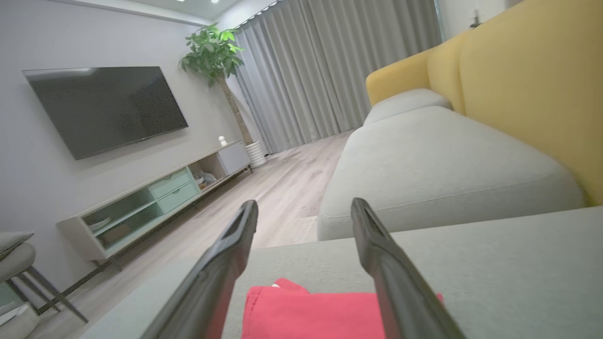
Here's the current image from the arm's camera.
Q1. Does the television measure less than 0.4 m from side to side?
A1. no

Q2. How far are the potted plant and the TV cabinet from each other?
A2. 1.97 m

